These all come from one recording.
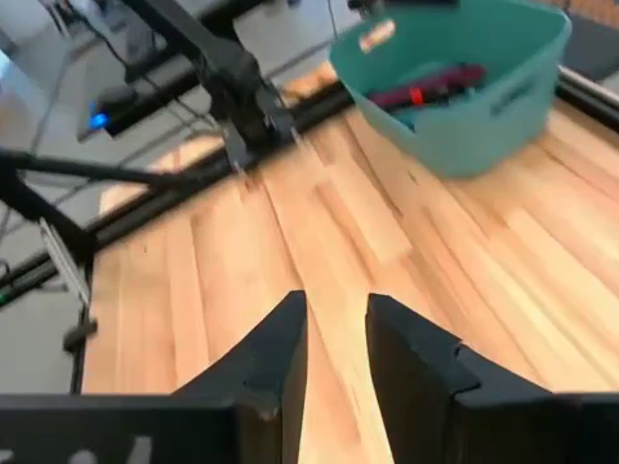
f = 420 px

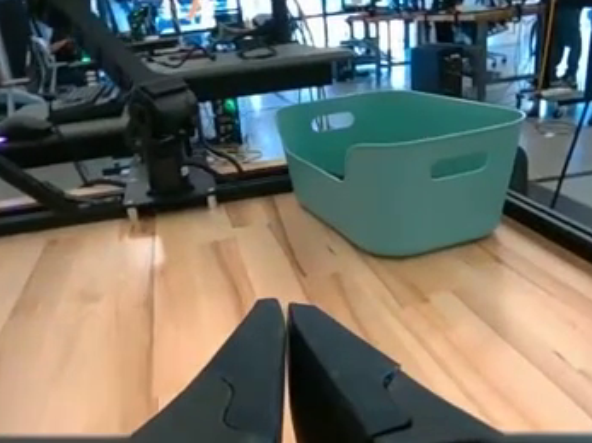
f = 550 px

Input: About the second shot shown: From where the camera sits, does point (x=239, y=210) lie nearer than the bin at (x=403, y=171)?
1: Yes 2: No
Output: 2
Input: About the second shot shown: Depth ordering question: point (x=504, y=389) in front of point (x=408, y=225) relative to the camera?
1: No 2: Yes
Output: 2
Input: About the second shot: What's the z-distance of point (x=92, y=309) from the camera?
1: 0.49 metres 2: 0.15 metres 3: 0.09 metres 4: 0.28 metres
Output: 1
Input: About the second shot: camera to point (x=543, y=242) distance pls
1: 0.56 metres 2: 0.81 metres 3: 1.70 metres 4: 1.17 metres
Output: 1
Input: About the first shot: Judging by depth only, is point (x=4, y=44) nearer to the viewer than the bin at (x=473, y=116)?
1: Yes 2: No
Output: 2
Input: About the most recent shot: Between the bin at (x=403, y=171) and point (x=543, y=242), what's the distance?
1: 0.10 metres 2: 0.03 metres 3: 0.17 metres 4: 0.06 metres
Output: 3
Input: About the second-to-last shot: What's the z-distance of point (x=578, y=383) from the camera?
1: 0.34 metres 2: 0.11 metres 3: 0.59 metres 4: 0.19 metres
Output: 1
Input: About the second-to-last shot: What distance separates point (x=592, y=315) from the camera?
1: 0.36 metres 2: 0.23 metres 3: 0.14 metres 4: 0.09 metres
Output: 1
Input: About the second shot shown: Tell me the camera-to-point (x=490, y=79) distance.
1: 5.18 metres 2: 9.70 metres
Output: 1
